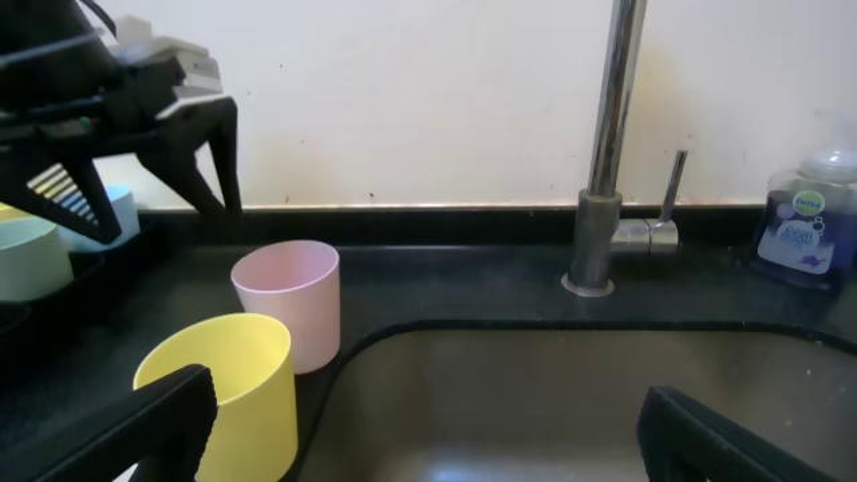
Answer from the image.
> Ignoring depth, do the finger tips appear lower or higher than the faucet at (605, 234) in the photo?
The finger tips are lower in the photo.
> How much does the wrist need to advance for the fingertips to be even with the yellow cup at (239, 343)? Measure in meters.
0.139 meters more.
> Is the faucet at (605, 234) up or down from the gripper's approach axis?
In the gripper frame, pointing straight at the faucet at (605, 234) requires the gripper to move down.
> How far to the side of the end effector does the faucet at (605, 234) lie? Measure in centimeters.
15.8 centimeters right to line up with the faucet at (605, 234).
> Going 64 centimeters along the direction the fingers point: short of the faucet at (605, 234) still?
No.
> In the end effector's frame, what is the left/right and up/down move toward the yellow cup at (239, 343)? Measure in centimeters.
Aligning the claw with the yellow cup at (239, 343) in the gripper's own frame takes 12.0 centimeters left and 10.6 centimeters down.
